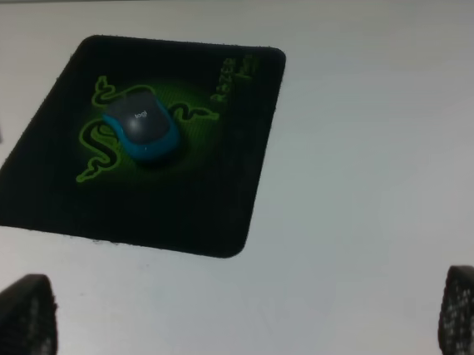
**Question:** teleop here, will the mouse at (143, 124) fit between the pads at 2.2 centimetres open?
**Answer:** No

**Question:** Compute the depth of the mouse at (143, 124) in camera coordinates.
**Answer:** Roughly 46.5 centimetres from the viewpoint.

